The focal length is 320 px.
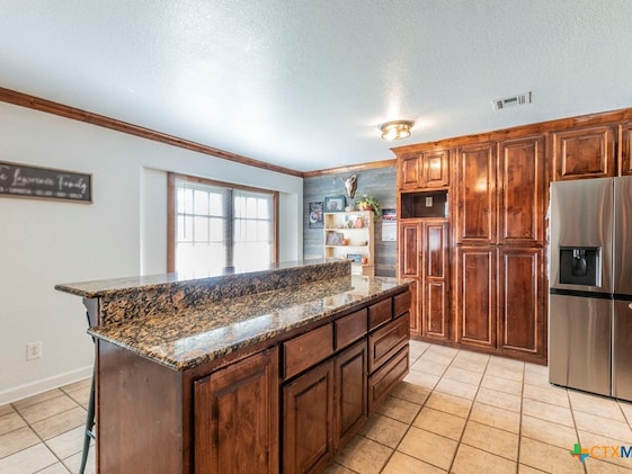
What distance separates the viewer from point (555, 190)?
112 inches

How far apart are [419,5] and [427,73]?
2.21 ft

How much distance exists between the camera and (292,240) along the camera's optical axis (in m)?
5.43

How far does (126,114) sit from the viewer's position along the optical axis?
9.23ft

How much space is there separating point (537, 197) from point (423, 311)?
5.61ft

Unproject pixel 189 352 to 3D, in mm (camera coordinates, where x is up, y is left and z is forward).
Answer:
(-387, 423, 1054)

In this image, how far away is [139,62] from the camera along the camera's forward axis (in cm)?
197

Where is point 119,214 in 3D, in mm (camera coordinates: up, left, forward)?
(220, 1922, 3063)

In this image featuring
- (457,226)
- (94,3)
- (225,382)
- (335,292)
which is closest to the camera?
(225,382)

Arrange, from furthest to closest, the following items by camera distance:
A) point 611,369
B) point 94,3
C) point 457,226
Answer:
point 457,226 → point 611,369 → point 94,3

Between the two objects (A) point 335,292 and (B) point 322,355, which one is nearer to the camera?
(B) point 322,355

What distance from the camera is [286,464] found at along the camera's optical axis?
1431 mm

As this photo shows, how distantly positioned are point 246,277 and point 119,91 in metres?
1.75

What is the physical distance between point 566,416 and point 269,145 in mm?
3661

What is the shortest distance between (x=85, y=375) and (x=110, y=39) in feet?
9.10

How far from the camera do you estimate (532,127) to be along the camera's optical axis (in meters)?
3.22

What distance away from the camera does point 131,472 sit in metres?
1.21

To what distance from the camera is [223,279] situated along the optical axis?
73.7 inches

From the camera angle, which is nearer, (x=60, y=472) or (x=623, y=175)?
(x=60, y=472)

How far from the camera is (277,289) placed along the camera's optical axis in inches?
88.8

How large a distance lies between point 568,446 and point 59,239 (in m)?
4.01

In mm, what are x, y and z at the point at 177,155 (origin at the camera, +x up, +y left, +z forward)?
(918, 1574, 3566)
